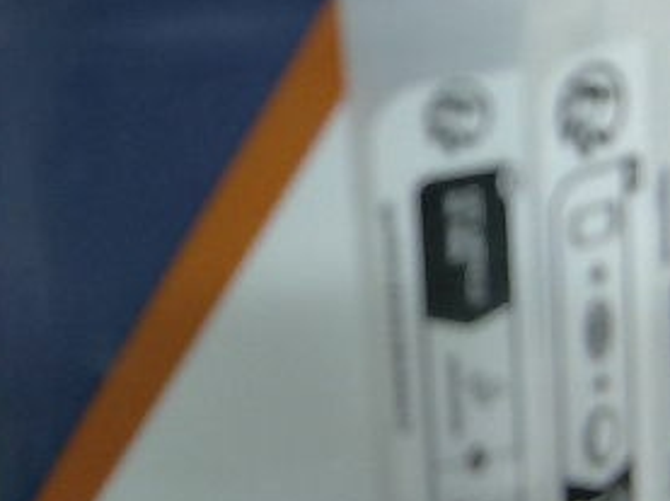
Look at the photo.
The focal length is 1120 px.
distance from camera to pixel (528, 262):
10 centimetres
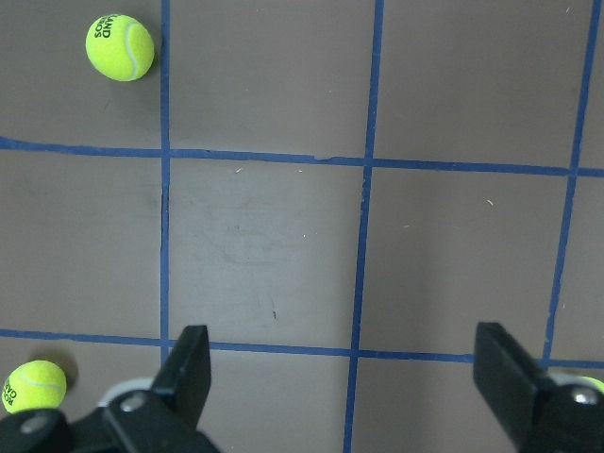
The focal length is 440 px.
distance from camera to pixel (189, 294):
55 centimetres
